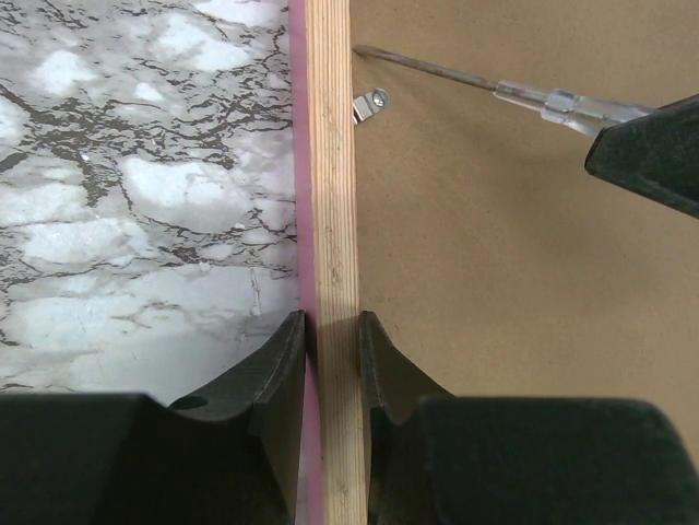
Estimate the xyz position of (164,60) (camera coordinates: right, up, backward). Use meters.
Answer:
(-0.060, 0.066, -0.135)

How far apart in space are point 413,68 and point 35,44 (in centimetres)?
12.0

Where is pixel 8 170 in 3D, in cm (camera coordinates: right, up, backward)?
(-9.9, 2.8, -12.1)

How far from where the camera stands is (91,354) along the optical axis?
13.0cm

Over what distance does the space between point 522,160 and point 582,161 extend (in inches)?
1.42

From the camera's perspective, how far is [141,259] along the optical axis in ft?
0.441

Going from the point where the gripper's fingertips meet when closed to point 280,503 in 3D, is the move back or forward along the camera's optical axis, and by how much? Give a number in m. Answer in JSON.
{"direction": "back", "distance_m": 0.061}

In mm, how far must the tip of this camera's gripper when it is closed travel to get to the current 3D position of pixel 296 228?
36

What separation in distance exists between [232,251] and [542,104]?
108 mm

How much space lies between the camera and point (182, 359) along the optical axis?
5.51 inches

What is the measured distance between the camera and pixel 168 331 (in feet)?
0.453

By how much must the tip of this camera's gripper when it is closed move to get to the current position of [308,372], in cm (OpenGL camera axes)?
(-0.9, -1.8, 0.0)

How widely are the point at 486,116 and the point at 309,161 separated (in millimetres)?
82

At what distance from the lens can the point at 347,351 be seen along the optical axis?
143mm

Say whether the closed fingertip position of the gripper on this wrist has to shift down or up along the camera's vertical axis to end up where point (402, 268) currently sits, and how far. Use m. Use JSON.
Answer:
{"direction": "up", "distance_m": 0.019}

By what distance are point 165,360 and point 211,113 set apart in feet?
0.270

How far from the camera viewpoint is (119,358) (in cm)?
13.3

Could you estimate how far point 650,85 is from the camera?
20.8 cm

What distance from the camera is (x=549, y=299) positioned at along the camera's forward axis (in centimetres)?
19.3

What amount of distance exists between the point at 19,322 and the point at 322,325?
0.089m

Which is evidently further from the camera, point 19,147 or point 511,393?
point 511,393

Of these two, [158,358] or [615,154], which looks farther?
[158,358]

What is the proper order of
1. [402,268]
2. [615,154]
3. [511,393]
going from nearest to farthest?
[615,154] → [402,268] → [511,393]

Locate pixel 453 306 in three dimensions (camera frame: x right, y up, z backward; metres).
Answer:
(0.041, -0.016, -0.173)

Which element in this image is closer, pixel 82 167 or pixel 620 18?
pixel 82 167

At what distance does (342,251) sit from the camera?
0.139 metres

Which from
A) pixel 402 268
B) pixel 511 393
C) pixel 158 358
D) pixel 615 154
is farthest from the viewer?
pixel 511 393
